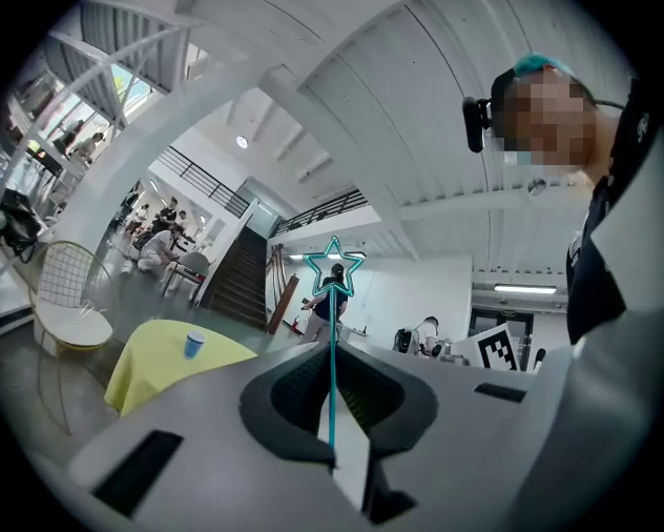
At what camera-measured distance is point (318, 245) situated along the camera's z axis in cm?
430.9

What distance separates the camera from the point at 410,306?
2503 mm

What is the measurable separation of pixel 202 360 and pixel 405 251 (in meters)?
3.336

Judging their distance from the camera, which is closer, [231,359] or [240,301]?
[231,359]

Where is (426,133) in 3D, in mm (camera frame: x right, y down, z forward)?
(887, -1259, 1108)

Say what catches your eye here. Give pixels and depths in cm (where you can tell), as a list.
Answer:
- star (334, 267)
- cup (194, 343): 39.3 cm

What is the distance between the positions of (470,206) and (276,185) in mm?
7207

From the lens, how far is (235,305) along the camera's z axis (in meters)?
2.715

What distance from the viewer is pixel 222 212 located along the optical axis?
511.9cm

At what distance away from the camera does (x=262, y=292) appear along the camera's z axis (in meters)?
3.559

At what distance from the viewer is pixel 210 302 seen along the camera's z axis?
7.148 ft

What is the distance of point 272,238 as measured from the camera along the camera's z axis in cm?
570.7

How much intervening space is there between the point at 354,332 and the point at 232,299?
2.345 meters

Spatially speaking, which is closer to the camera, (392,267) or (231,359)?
(231,359)

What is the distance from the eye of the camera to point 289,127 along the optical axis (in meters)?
4.531

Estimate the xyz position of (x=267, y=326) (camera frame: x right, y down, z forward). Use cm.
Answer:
(-125.2, 117.3, 284.4)

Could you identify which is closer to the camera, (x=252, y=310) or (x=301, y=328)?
(x=252, y=310)

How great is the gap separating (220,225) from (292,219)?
2795mm
